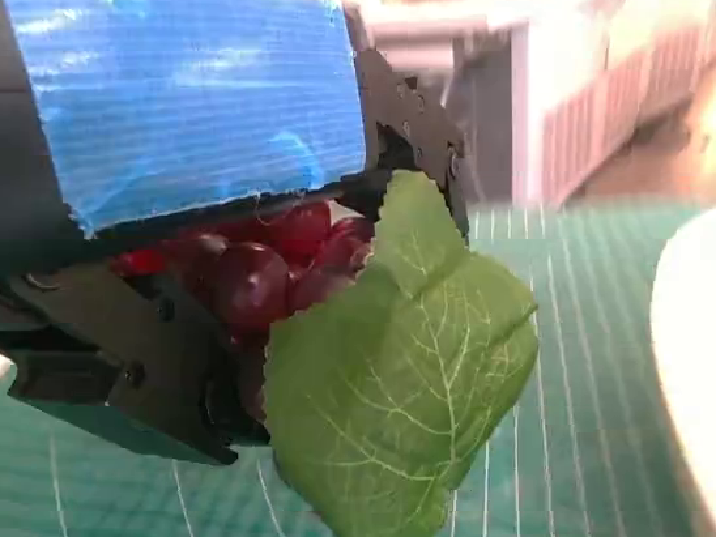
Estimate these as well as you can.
depth of the spot at <493, 156>
About 189.2 cm
How far does the spot at <292, 504> lie from the point of view of this shot?
About 17.1 cm
Depth-wise, the spot at <507, 536> or the spot at <555, 244>: which comes first?
The spot at <507, 536>
Q: distance between the spot at <498, 194> and the spot at <292, 504>?
About 191.6 cm
camera to the spot at <579, 532> distance pls
About 14.9 cm
Please tell me the depth of the spot at <477, 474> as seen from the camera.
About 17.1 cm
Measure how far the spot at <477, 474> and the spot at <493, 156> are from each other.
About 184.6 cm
